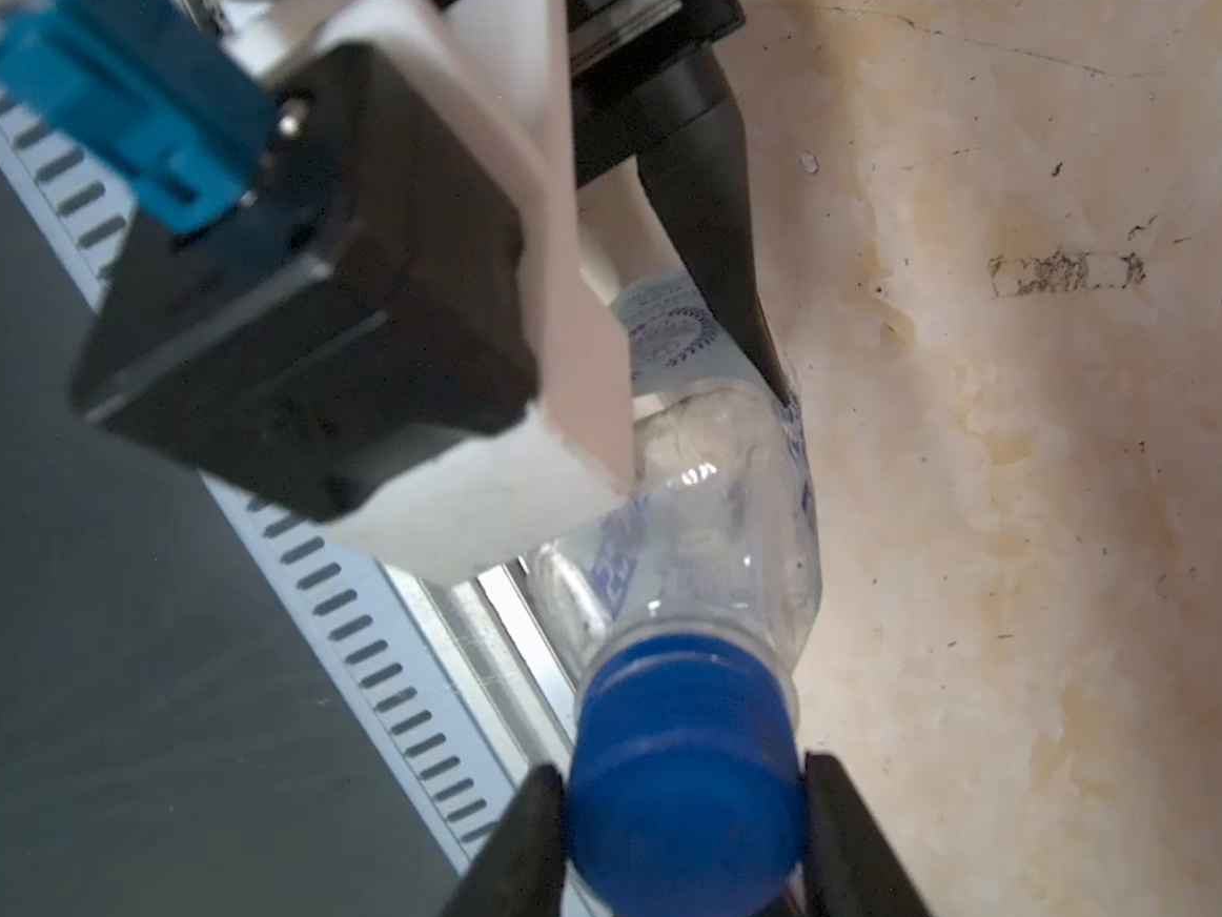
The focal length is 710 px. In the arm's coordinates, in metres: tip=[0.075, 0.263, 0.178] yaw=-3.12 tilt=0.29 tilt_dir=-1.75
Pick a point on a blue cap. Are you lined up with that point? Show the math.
Blue cap: at (681, 792)
Spot straight below the gripper: (662, 462)
Error right in the picture ~ -0.002 m
Error up in the picture ~ 0.010 m (measured in the arm's xy plane; from this camera angle, the point appears below the landing spot)
Picture right, in the arm's axes = (cos(yaw), sin(yaw)) = (cos(-3.12), sin(-3.12)) = (-1.000, -0.022)
Picture up, in the arm's axes = (-sin(yaw), cos(yaw)) = (0.022, -1.000)
Move = error right * picture right + error up * picture up = -0.002 * (-1.000, -0.022) + 0.010 * (0.022, -1.000) = (0.002, -0.010) m
Goal = tip + move = (0.075, 0.263) + (0.002, -0.010) = (0.077, 0.253) m
Distance to move = sqrt(0.002**2 + (-0.010)**2) = 0.010 m
Lined up (within 0.02 m)? 0.010 < 0.02, so yes
